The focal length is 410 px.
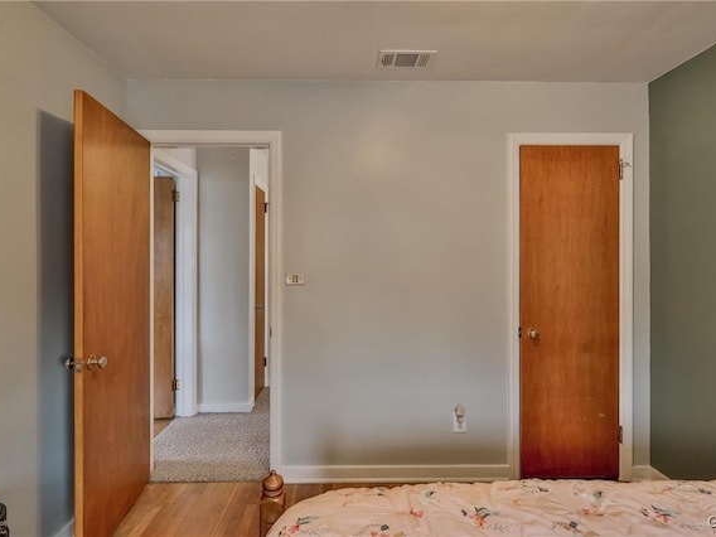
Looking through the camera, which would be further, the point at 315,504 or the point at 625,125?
the point at 625,125

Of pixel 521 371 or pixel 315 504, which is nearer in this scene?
pixel 315 504

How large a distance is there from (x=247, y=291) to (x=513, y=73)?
2.57 m

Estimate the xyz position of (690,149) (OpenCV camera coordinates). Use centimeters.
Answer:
(179, -64, 224)

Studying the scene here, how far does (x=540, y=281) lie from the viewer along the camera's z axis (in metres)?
2.49

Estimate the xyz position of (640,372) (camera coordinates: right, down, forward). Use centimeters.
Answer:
(173, 64, 254)

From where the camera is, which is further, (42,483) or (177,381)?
(177,381)

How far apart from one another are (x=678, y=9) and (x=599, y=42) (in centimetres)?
32

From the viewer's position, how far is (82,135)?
1678 mm

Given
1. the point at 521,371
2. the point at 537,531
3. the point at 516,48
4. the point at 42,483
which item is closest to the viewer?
the point at 537,531

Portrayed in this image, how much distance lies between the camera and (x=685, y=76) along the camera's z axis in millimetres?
2263

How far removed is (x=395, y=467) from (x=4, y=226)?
2284mm

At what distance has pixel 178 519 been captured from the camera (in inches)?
82.8

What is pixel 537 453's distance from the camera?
250 centimetres

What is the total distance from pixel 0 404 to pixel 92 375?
32cm

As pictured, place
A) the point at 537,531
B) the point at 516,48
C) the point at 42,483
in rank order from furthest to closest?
the point at 516,48
the point at 42,483
the point at 537,531

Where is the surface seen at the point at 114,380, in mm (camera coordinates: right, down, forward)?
(-1204, 550, 1981)

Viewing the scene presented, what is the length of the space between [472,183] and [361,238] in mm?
755

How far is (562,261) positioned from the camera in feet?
8.19

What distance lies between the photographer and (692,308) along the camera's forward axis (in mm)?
2214

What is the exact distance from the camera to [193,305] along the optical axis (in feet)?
11.2

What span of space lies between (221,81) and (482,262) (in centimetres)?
192

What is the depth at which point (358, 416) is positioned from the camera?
248 cm
